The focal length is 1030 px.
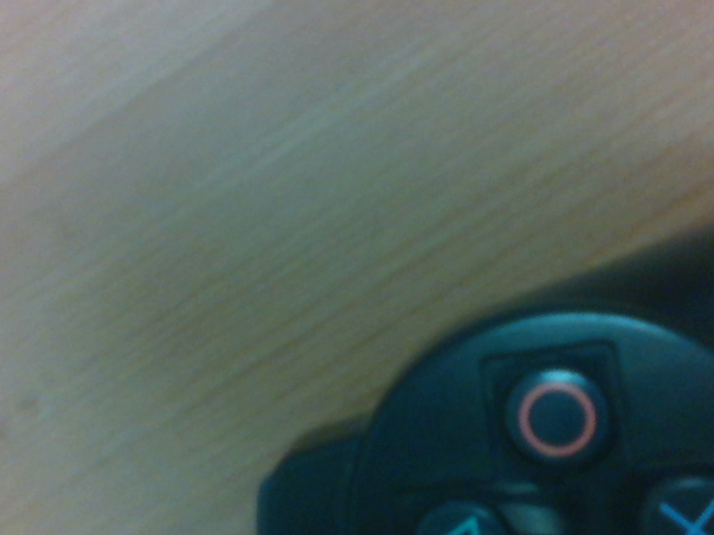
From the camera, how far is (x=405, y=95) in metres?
0.14

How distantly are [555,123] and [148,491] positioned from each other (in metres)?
0.08

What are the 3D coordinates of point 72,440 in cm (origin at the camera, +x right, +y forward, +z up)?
(-4.1, 14.6, -2.5)

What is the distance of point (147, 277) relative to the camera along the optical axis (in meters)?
0.14

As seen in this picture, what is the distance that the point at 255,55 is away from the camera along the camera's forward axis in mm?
137

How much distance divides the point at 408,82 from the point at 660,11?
0.03 m

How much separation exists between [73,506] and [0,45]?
0.214ft

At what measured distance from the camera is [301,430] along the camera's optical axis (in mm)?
146

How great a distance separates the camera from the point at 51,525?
149mm

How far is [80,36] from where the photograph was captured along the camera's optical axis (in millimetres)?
135

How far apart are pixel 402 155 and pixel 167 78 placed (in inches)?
1.28

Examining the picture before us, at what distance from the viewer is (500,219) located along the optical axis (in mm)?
140

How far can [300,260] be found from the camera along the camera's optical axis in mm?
141

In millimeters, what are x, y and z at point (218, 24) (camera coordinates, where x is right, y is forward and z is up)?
(-18, 136, 32)

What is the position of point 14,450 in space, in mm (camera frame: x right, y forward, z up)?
(-49, 146, -26)

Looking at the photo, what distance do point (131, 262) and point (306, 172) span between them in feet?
0.09

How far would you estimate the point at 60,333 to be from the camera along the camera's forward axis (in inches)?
5.59

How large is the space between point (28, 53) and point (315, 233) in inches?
1.73
